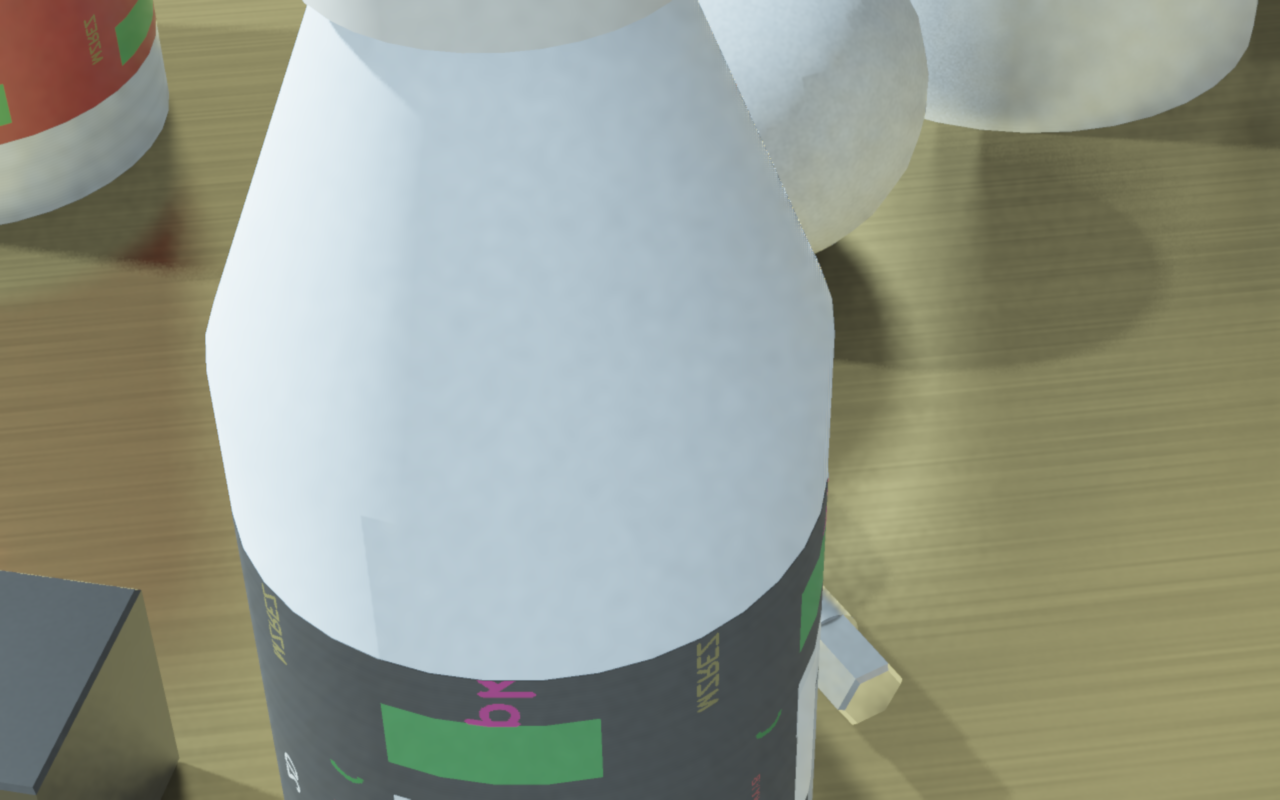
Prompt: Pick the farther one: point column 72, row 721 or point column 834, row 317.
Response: Point column 834, row 317.

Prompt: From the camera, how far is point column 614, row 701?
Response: 17.6 centimeters.

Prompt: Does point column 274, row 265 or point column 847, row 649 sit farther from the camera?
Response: Point column 847, row 649.

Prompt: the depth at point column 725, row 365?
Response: 16.5 centimeters.

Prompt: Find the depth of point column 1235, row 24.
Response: 39.5 centimeters.

